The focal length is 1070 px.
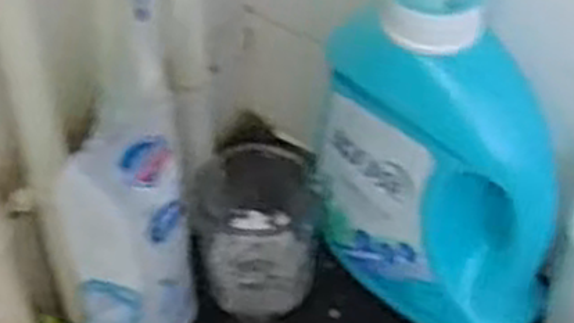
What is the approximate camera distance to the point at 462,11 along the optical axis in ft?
1.977

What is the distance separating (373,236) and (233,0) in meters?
0.199

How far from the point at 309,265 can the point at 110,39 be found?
0.681ft

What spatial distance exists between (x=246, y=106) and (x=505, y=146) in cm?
27.0

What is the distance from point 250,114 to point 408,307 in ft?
0.686

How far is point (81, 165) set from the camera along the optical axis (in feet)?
1.987

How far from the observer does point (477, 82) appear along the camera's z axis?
0.627 m

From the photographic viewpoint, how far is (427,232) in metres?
0.676

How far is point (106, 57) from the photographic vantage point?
65.9 cm

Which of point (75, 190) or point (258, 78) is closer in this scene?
point (75, 190)

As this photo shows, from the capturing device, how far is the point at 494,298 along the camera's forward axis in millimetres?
681

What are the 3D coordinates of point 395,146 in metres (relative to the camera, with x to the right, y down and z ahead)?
(0.067, -0.009, 0.658)

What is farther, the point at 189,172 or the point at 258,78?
the point at 258,78

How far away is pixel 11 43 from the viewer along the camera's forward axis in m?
0.604

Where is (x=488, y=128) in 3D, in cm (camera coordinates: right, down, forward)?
(11.9, -2.0, 63.0)

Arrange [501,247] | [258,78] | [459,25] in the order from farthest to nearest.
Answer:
1. [258,78]
2. [501,247]
3. [459,25]

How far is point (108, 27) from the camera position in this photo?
649 mm

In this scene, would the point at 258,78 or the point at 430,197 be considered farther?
the point at 258,78

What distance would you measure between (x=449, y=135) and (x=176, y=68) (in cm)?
19.0

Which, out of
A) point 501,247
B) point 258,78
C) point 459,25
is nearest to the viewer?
point 459,25

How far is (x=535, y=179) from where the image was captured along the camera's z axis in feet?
2.075

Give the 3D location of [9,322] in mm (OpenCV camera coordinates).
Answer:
(-176, 102, 696)

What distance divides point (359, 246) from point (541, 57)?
179 millimetres
